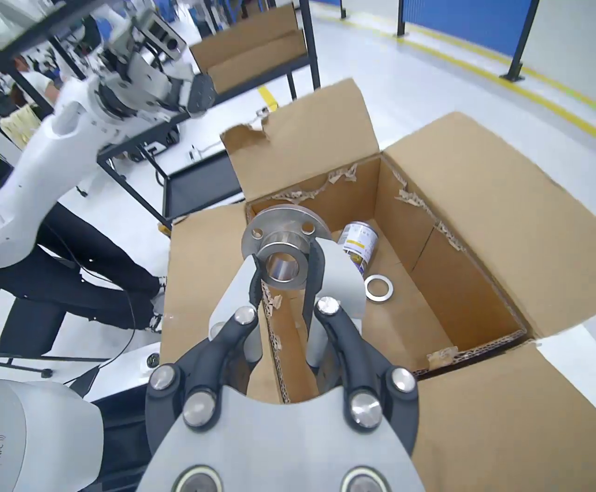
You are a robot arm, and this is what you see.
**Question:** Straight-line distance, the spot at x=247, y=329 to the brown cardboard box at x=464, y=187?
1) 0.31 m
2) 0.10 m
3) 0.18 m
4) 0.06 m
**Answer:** 1) 0.31 m

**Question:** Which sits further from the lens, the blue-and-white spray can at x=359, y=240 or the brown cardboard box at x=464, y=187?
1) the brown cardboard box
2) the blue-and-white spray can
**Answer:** 2) the blue-and-white spray can

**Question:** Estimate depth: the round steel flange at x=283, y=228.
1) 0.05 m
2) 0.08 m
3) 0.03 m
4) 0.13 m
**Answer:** 4) 0.13 m

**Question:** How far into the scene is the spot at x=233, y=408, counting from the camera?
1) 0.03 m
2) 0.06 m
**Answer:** 2) 0.06 m

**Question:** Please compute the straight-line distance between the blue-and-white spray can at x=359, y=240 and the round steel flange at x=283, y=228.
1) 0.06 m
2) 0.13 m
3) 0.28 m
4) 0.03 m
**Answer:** 3) 0.28 m

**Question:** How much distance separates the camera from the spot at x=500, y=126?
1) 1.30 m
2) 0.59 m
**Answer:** 1) 1.30 m

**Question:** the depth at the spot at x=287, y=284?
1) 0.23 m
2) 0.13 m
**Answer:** 2) 0.13 m

